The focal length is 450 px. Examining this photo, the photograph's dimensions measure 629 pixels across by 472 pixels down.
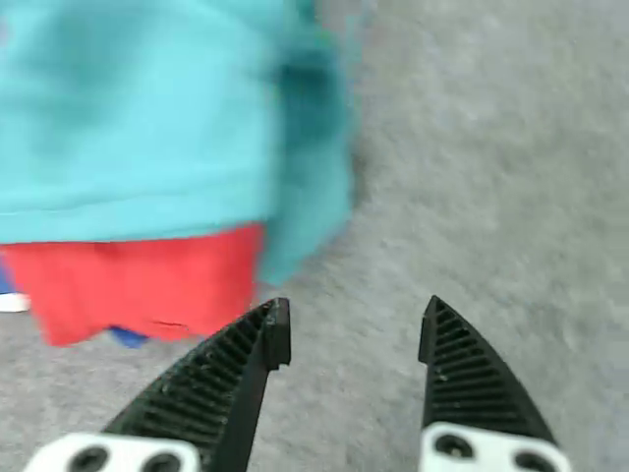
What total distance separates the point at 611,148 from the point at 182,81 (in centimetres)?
22.8

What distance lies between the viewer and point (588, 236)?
24.8 cm

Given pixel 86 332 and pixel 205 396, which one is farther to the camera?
pixel 86 332

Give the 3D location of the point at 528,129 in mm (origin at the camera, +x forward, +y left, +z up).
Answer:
(236, -118, 54)

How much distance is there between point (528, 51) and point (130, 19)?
19.5cm

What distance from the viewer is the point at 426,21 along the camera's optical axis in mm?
224

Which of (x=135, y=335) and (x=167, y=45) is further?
(x=135, y=335)

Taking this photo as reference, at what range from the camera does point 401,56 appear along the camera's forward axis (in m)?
0.227

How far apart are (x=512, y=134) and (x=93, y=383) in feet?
0.877

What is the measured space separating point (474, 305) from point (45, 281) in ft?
0.693

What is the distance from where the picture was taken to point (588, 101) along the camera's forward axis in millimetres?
234

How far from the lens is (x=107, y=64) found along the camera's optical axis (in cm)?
12.7

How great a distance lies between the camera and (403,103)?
232mm

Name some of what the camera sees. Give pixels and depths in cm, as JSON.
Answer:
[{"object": "red shirt", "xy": [138, 279], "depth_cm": 15.6}, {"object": "teal shirt", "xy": [147, 108], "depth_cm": 12.5}]

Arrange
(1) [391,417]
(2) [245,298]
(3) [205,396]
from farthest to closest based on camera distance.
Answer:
1. (1) [391,417]
2. (2) [245,298]
3. (3) [205,396]

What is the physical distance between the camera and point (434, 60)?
0.748 ft

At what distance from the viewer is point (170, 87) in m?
0.126

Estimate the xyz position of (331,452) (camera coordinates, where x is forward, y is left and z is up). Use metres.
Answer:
(0.268, -0.017, -0.132)
